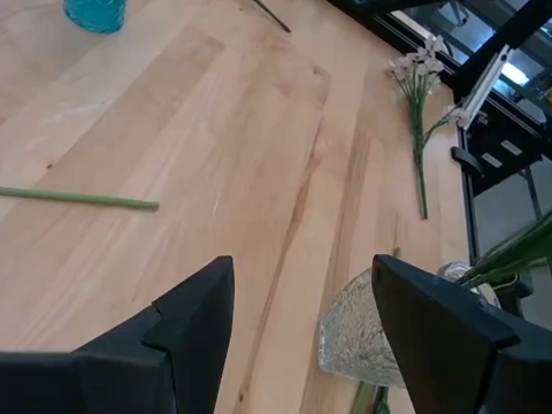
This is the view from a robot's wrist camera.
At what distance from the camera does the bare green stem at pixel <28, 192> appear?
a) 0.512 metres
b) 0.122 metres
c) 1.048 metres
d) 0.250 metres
d
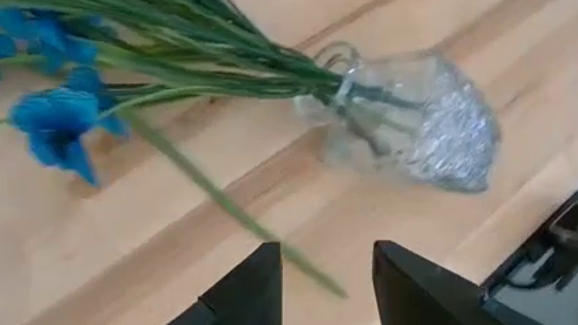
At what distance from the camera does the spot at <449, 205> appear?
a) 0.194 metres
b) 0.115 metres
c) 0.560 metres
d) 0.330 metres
d
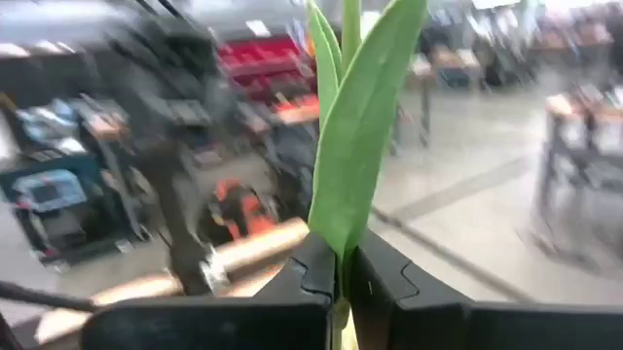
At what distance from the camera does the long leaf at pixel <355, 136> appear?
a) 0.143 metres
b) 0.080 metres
b
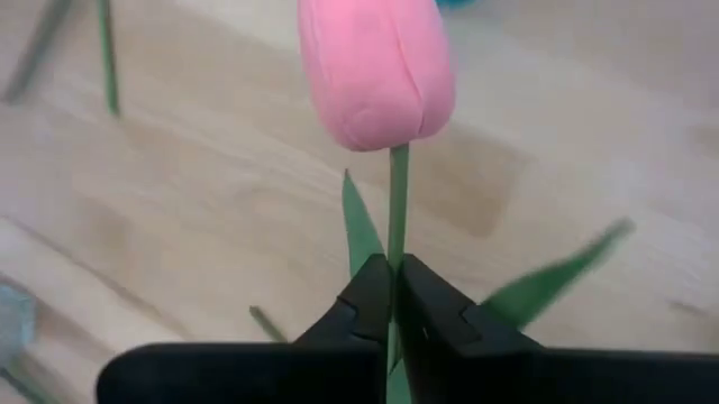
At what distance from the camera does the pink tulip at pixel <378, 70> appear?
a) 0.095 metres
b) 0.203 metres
a
